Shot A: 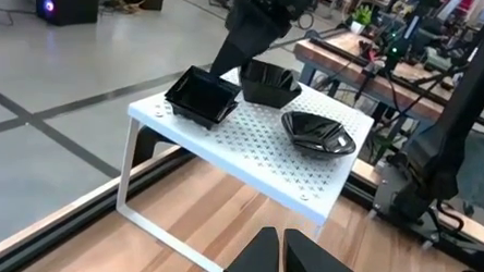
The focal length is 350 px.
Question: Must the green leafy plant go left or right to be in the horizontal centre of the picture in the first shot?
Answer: left

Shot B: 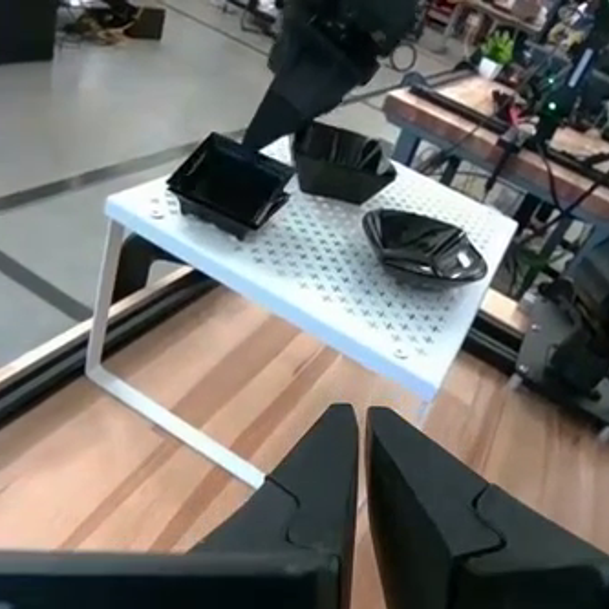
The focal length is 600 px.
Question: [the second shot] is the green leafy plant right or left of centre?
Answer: right

